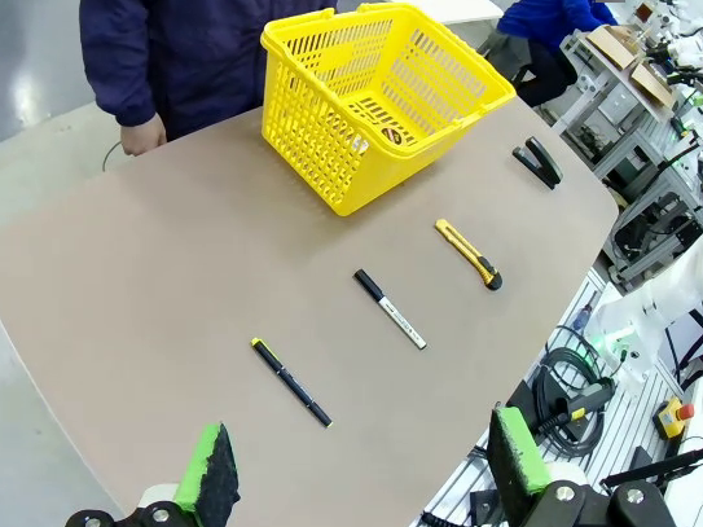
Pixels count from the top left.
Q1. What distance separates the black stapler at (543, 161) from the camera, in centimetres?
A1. I'd estimate 92.4 cm.

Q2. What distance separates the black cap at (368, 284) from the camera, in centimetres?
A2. I'd estimate 62.9 cm.

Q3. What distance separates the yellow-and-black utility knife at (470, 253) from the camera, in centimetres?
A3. I'd estimate 73.5 cm.

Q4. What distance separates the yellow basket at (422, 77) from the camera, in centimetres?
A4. I'd estimate 78.0 cm.

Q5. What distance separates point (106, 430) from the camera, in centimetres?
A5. I'd estimate 42.1 cm.

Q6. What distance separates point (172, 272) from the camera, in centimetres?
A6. I'd estimate 53.9 cm.

